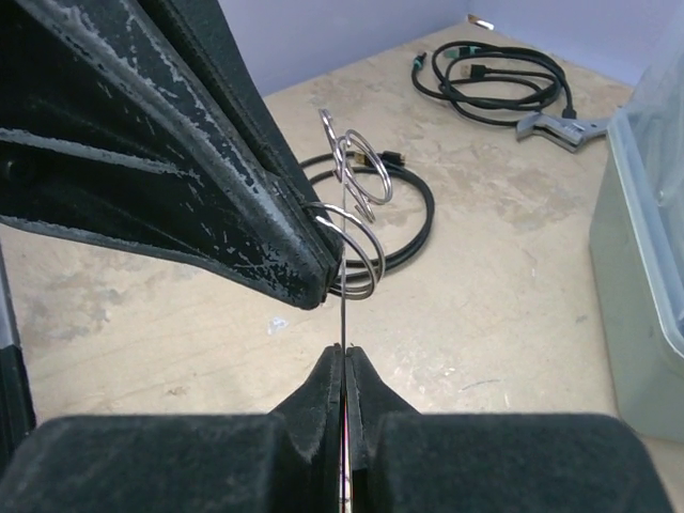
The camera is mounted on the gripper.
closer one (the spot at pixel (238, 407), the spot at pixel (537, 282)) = the spot at pixel (238, 407)
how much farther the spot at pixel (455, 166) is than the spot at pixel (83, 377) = 13cm
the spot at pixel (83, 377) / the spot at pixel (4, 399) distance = 5cm
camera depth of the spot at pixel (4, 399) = 34cm
